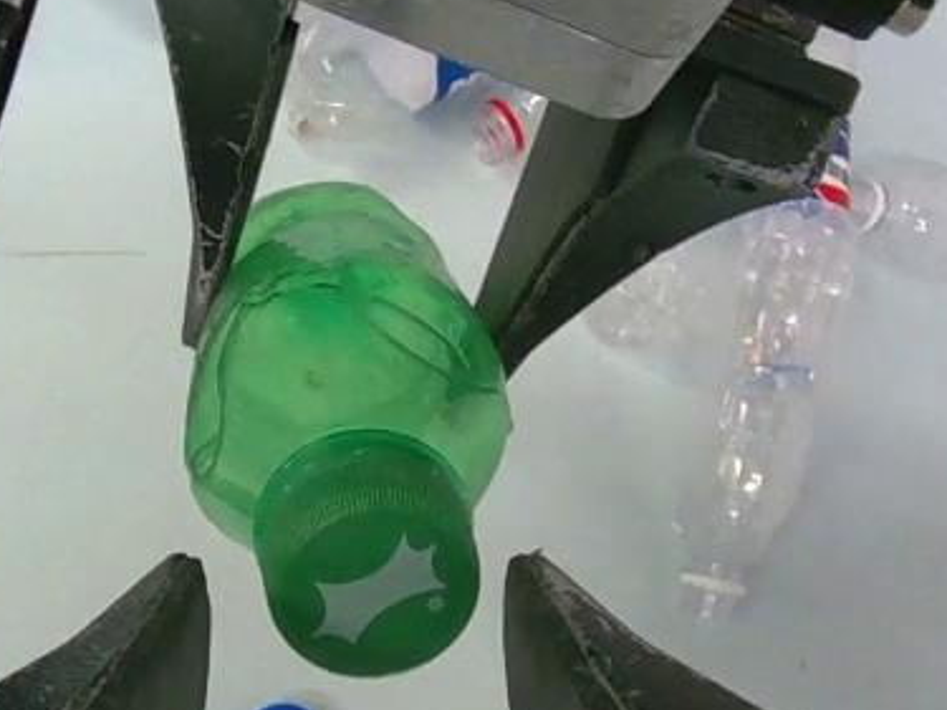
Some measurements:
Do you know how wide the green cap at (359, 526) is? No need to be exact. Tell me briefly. The estimated width of the green cap at (359, 526) is 3 cm.
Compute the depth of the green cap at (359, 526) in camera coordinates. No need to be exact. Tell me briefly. The distance between the lens and the green cap at (359, 526) is 14 cm.
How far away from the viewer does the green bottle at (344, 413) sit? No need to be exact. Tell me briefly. The green bottle at (344, 413) lies at roughly 17 cm from the camera.
